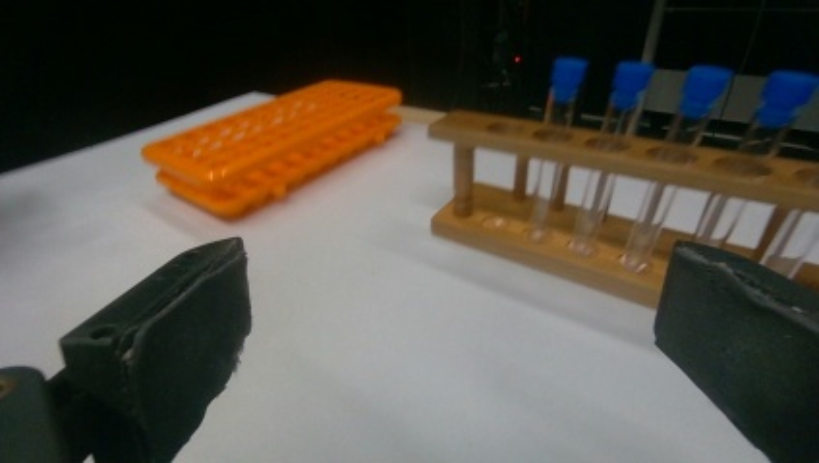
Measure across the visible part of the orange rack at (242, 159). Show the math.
Real size ≈ 22.5 cm
Edge pixels: (170, 189), (387, 109)
Size in the image = √((387 − 170)² + (189 − 109)²) = 231 px
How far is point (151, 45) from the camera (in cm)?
109.3
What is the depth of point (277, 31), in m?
1.508
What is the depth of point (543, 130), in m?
0.248
